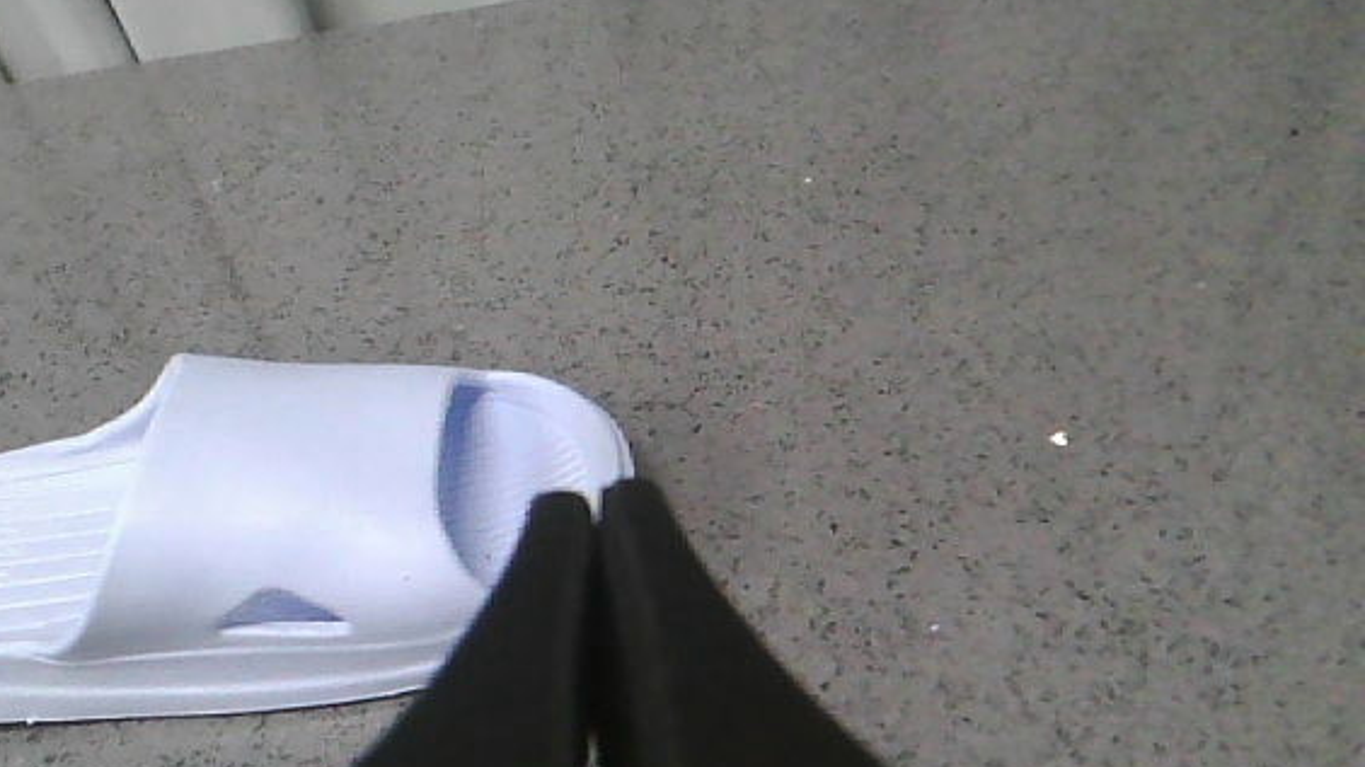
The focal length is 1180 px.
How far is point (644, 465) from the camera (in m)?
0.347
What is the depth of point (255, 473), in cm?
29.9
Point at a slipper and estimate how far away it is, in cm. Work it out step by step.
Position in the image: (281, 533)
Edge pixels: (212, 360), (230, 710)
Size in the image = √((230 − 212)² + (710 − 360)²) = 350 px
Real size ≈ 9.2 cm
Depth = focal length × real size / size in the image = 1180 × 9.2 / 350 = 31.0 cm
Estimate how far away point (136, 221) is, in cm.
51.0
